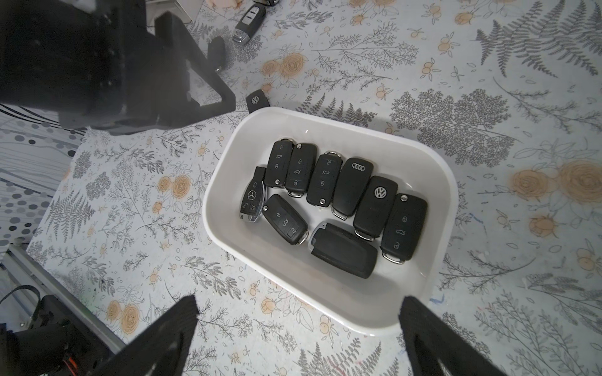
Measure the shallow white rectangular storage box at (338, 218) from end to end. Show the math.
Physical size ≈ 24.7 cm
Edges: (213, 174), (443, 256)
Size in the image = √((443 - 213)² + (256 - 174)²) = 244 px
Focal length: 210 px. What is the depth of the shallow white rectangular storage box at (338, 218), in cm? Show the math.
Depth = focal length × physical size / size in the image = 210 × 24.7 / 244 = 21.3 cm
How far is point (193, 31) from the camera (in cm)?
46.1
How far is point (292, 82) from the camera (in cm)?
34.0
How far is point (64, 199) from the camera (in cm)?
46.1
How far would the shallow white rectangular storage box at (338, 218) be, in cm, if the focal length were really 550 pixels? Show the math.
Depth = focal length × physical size / size in the image = 550 × 24.7 / 244 = 55.7 cm
